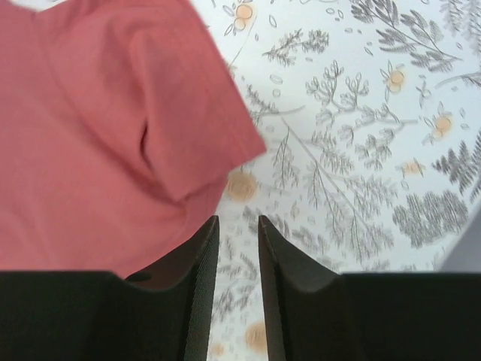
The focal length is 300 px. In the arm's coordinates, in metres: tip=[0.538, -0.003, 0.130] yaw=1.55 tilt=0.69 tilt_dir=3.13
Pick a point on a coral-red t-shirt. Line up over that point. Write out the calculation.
Coral-red t-shirt: pixel (125, 123)
Where the gripper would land: (240, 181)
Offset right in the picture ≈ -0.093 m
Offset up in the picture ≈ 0.051 m
Picture right, in the arm's axes = (cos(yaw), sin(yaw)) = (cos(1.55), sin(1.55)) = (0.021, 1.000)
Picture up, in the arm's axes = (-sin(yaw), cos(yaw)) = (-1.000, 0.021)
Move = offset right × picture right + offset up × picture up = -0.093 × (0.021, 1.000) + 0.051 × (-1.000, 0.021) = (-0.053, -0.092) m
New position = tip + move = (0.538, -0.003) + (-0.053, -0.092) = (0.485, -0.095) m
Distance to move = √((-0.053)² + (-0.092)²) = 0.106 m
Lined up already (within 0.02 m)? 0.106 ≥ 0.02, so no
